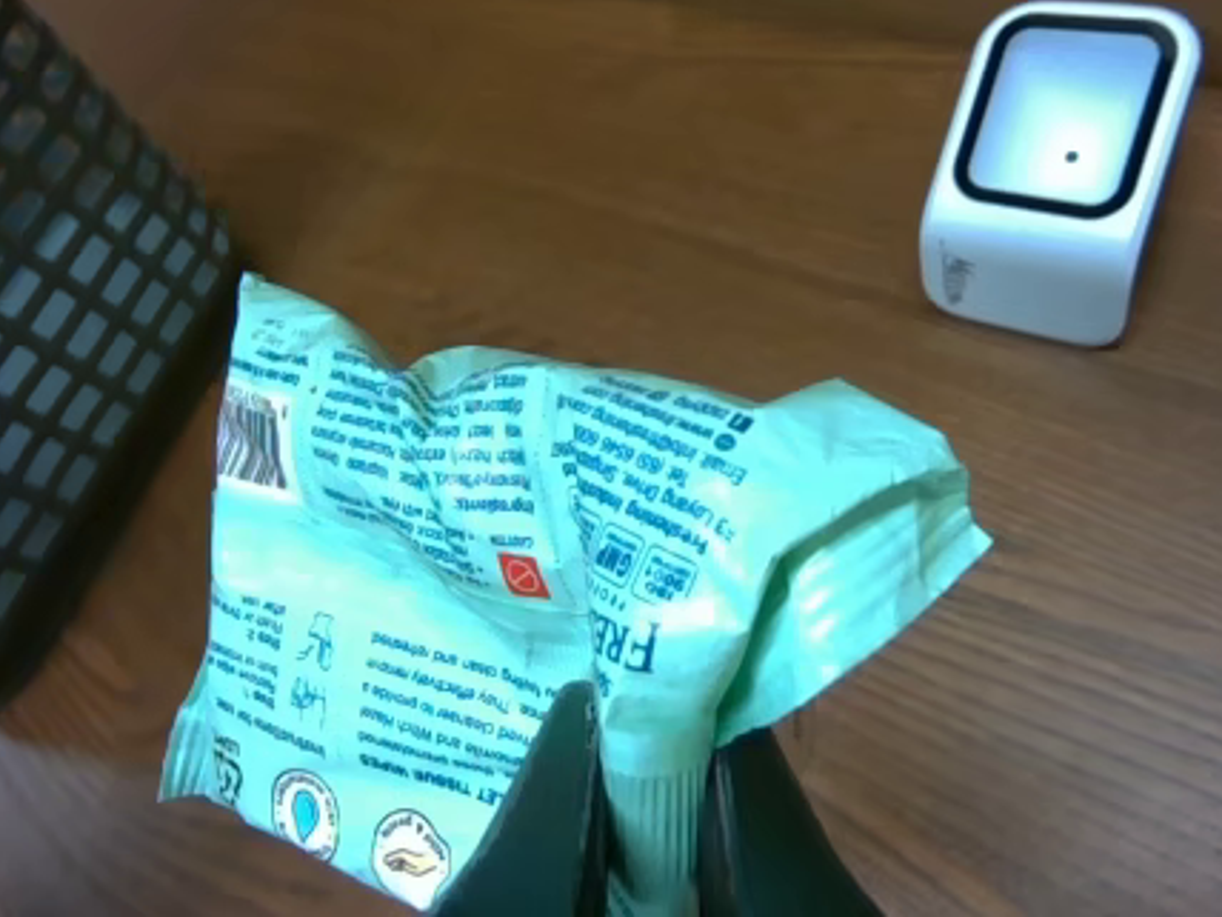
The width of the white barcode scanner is 86 millimetres.
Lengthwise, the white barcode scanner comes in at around 139 millimetres.
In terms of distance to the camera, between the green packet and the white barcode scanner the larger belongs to the white barcode scanner.
